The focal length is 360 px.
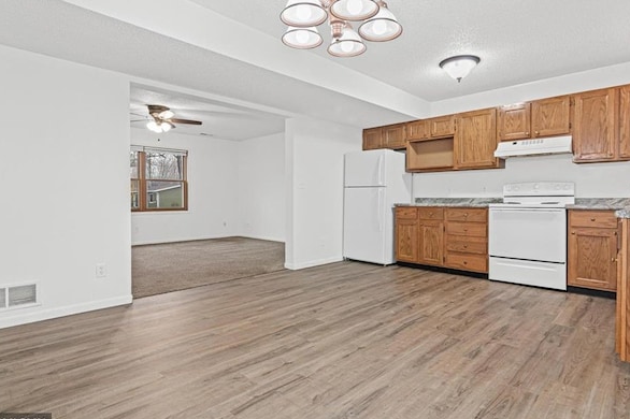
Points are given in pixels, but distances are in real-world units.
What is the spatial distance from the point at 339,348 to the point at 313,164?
3.40 meters

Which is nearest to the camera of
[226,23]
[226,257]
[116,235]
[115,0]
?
[115,0]

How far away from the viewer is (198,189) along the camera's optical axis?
8.69 meters

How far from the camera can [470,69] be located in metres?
3.70

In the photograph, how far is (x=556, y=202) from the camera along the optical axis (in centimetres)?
434

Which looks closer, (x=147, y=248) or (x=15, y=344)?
(x=15, y=344)

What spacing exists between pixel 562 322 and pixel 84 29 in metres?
4.35

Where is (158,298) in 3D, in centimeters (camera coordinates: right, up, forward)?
(-162, -92, 376)

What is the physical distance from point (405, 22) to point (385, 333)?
8.40 ft

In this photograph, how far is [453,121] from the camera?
5123mm

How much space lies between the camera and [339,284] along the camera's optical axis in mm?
4308

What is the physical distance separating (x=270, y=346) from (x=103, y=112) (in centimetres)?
265

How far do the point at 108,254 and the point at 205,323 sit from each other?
50.2 inches

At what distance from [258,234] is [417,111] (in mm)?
5142

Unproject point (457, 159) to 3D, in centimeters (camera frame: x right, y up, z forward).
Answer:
(205, 72, 506)

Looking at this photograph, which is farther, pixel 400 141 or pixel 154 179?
pixel 154 179

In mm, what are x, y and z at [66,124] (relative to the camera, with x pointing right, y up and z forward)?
(-2182, 751, 3178)

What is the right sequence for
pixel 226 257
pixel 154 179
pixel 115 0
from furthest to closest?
1. pixel 154 179
2. pixel 226 257
3. pixel 115 0

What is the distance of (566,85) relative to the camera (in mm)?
4195

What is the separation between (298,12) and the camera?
2071 millimetres

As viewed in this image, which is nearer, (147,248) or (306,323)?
(306,323)

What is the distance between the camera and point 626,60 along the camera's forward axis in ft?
12.2

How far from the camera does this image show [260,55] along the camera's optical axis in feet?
10.5
